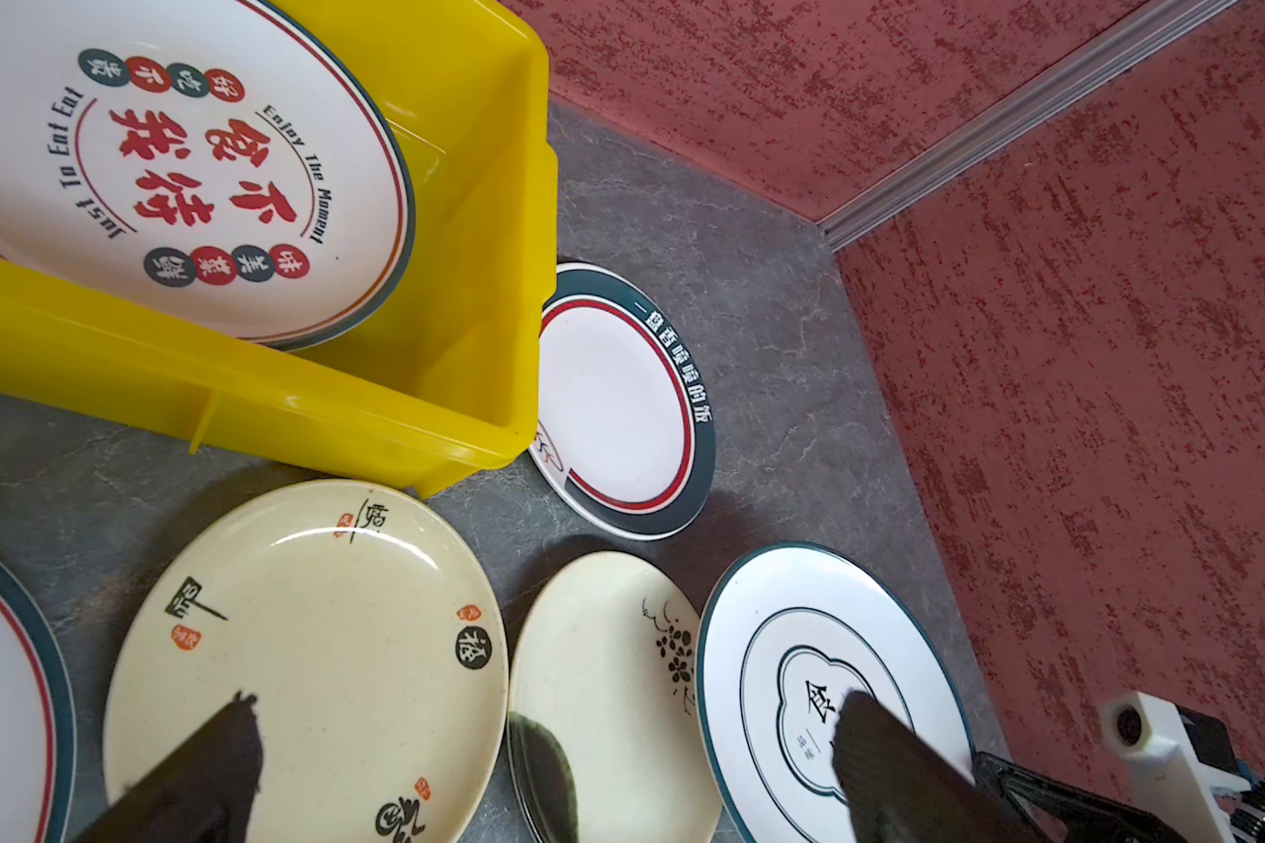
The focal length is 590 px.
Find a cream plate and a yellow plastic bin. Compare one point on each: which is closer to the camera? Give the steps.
Cream plate: at (325, 602), depth ≈ 25.1 cm
Yellow plastic bin: at (407, 403), depth ≈ 19.9 cm
Comparison: 19.9 < 25.1
Closer to the camera: yellow plastic bin
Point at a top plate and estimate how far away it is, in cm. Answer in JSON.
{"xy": [116, 124], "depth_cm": 25.3}
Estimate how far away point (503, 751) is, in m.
0.28
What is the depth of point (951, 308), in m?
0.70
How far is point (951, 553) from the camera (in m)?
0.69
